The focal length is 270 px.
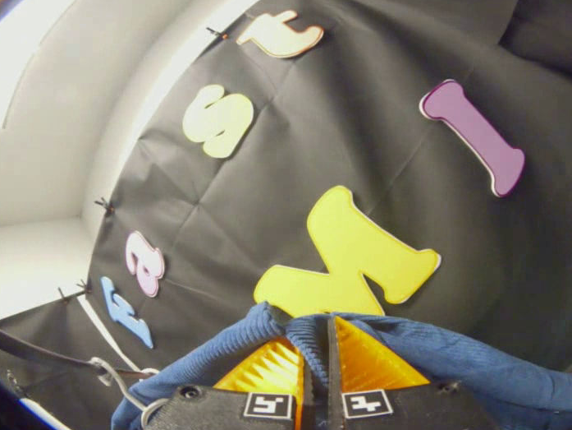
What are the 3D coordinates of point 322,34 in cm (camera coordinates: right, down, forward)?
(8.3, -57.4, 56.2)

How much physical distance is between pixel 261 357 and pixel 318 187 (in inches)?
18.62

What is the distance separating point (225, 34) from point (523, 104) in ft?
3.139

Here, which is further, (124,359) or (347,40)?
(124,359)

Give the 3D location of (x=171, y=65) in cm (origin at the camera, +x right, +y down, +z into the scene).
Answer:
(-65.8, -91.5, 111.5)

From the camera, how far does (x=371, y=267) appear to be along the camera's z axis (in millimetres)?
485

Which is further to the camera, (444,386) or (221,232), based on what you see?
(221,232)

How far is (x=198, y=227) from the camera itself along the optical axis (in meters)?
0.669

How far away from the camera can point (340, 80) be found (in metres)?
0.536

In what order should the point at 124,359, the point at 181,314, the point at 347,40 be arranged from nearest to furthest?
1. the point at 347,40
2. the point at 181,314
3. the point at 124,359

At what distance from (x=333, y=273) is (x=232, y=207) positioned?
0.976ft

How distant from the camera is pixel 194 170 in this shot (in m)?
0.686

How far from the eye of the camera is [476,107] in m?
0.410

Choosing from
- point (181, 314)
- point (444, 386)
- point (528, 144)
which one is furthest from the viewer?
point (181, 314)

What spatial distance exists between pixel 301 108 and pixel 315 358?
595mm

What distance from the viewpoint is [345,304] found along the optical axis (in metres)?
0.500

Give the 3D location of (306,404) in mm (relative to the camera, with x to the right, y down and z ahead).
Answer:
(4, 70, 64)

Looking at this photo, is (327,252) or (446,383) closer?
(446,383)

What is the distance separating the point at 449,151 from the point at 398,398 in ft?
1.734

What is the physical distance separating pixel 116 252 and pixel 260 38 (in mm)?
961

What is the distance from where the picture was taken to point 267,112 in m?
0.613

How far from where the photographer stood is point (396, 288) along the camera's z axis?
46.5cm

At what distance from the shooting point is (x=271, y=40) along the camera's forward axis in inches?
24.57
